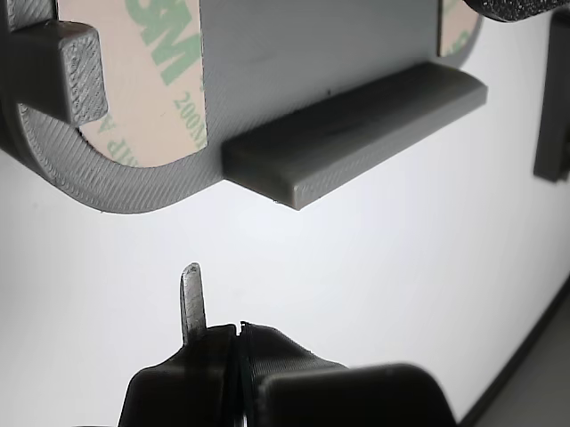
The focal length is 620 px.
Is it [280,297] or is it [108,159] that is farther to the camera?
[280,297]

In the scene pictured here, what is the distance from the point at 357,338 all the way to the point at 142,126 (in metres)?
0.225

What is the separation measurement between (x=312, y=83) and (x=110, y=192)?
0.059 metres

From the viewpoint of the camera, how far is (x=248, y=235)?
21.8cm

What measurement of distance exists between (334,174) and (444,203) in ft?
0.752

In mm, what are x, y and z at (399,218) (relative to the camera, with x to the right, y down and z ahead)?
(52, -5, 306)

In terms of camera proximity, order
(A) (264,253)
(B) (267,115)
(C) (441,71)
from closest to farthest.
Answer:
1. (B) (267,115)
2. (C) (441,71)
3. (A) (264,253)

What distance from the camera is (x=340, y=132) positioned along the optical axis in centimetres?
13.6

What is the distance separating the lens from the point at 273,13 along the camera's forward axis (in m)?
0.127

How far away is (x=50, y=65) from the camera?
74 millimetres

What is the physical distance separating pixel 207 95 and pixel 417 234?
224 mm

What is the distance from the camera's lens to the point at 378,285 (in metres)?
0.312

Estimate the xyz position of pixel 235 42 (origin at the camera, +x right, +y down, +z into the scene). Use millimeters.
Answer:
(-12, -38, 122)

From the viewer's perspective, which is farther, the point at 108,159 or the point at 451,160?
the point at 451,160

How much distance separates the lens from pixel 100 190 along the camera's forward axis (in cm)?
10.9

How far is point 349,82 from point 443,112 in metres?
0.026

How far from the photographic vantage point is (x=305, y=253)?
250 millimetres

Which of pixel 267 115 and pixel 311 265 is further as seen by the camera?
pixel 311 265

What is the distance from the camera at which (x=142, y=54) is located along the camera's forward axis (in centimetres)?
10.4

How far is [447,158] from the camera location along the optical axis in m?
0.329

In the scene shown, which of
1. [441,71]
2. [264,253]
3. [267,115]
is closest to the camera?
[267,115]

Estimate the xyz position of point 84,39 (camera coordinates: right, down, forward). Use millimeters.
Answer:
(-28, -25, 73)

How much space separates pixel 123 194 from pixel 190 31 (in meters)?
0.034
